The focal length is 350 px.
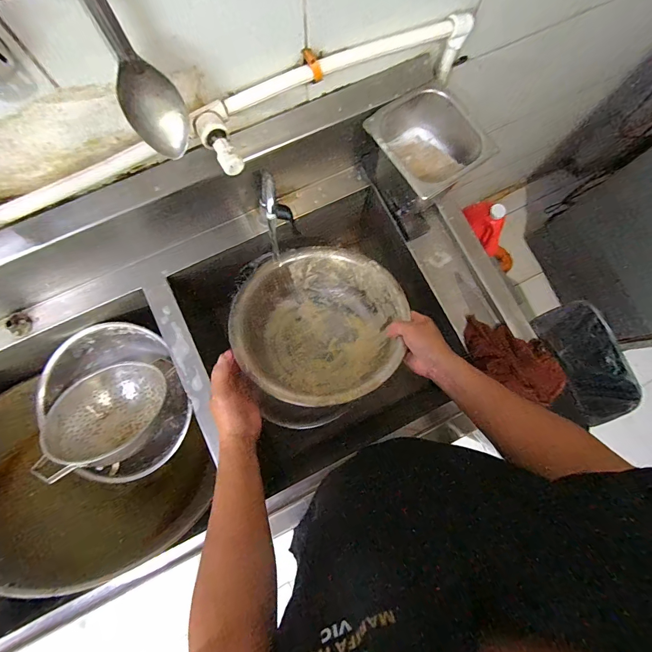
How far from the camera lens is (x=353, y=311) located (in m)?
0.72

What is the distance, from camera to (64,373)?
0.76 metres

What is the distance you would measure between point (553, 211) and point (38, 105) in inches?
62.54

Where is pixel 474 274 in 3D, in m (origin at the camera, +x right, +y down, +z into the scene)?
(0.296, -0.104, 0.696)

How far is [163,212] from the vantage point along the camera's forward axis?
0.66 metres

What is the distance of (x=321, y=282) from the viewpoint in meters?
0.72

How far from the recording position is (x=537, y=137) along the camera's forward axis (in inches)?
56.34

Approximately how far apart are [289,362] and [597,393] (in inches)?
41.15

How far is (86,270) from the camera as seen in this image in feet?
2.22

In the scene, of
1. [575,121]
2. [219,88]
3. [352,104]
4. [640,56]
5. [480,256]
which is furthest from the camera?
[575,121]

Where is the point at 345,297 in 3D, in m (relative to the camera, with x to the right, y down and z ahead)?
(0.040, -0.059, 0.725)

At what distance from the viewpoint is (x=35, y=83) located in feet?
1.24

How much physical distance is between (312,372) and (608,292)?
1.31 meters

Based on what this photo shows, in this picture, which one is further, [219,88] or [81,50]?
[219,88]

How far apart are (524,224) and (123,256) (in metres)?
1.53

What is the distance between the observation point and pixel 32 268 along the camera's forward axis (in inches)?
25.62

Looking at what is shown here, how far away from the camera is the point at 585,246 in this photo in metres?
1.30

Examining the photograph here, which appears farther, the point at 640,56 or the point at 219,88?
the point at 640,56

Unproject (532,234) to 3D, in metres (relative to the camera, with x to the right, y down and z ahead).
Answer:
(0.891, -0.395, 1.507)

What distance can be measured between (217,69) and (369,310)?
18.09 inches

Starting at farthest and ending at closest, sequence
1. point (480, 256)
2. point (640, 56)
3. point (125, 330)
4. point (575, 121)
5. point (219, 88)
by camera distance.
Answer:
point (575, 121) > point (640, 56) > point (125, 330) > point (480, 256) > point (219, 88)

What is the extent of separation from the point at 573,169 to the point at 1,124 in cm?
181.0

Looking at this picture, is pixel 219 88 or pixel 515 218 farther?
pixel 515 218
